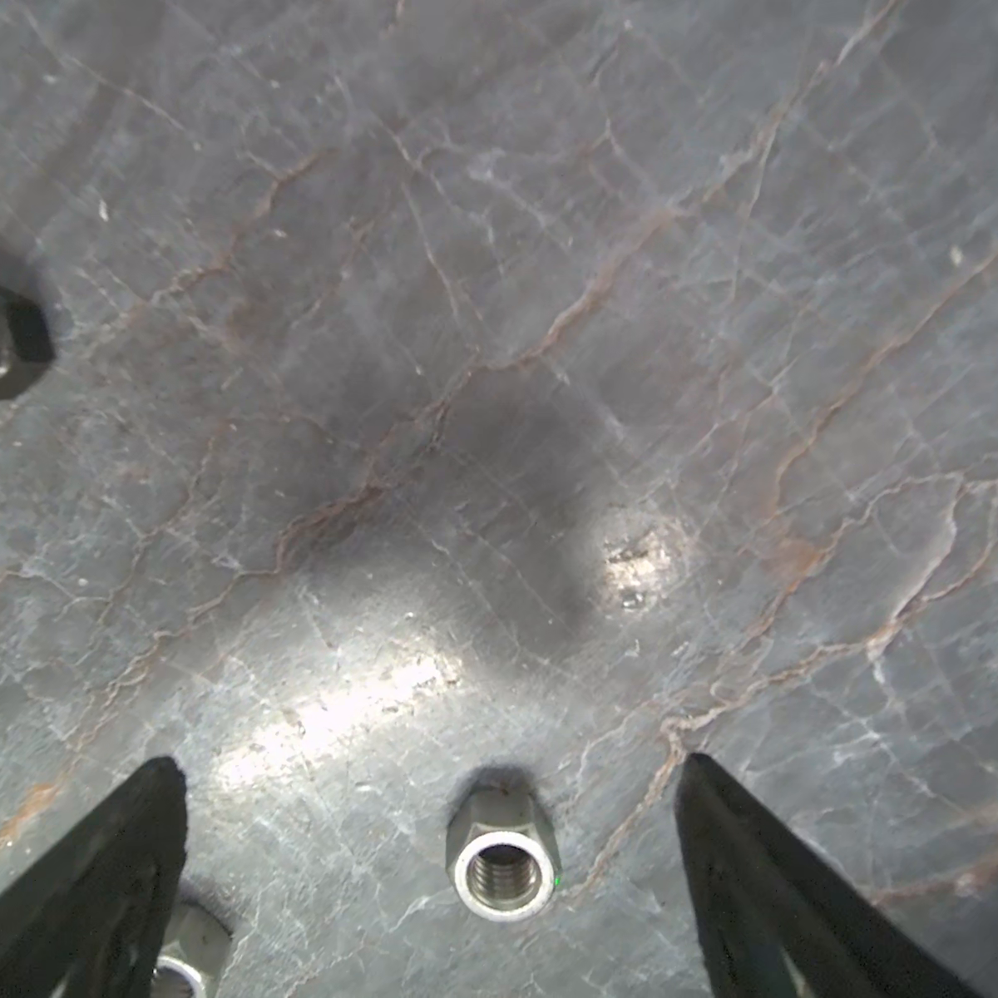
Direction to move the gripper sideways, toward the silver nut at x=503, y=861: right.
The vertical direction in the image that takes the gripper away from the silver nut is up.
